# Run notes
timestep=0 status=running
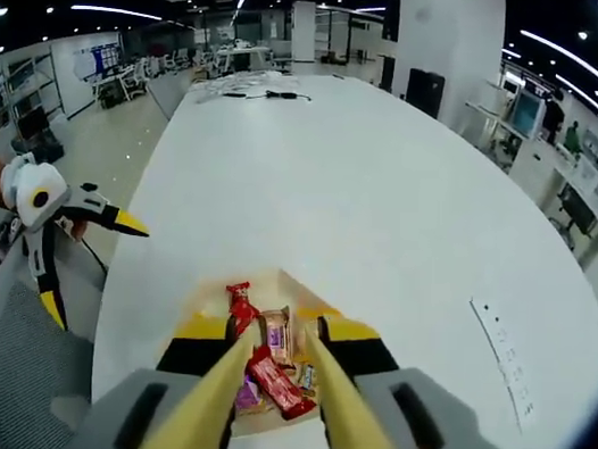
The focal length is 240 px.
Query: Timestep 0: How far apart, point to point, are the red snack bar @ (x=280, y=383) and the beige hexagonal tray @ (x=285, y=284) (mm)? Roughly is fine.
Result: 129 millimetres
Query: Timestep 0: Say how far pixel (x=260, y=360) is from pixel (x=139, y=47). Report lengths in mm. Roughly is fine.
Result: 7024 millimetres
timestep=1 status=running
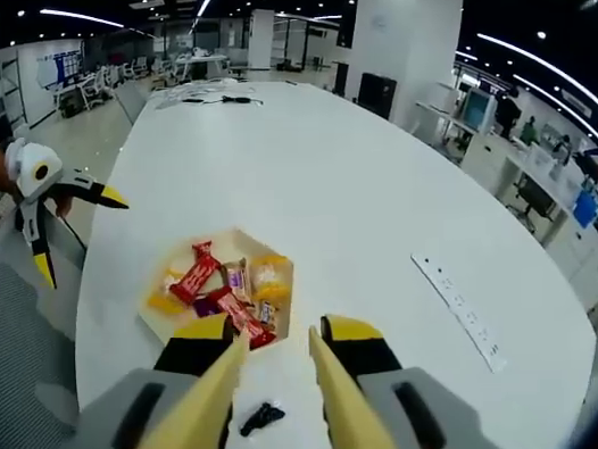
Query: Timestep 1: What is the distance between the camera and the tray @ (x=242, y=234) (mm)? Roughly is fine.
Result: 360 millimetres
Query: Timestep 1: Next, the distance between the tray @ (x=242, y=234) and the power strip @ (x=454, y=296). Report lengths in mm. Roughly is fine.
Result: 387 millimetres
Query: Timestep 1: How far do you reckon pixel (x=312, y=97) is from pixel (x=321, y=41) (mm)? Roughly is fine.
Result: 5463 millimetres
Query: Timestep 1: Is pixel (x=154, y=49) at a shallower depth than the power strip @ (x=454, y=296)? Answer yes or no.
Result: no
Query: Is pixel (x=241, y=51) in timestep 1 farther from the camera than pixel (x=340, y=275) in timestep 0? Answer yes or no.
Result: yes
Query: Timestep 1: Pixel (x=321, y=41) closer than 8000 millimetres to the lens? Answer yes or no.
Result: yes
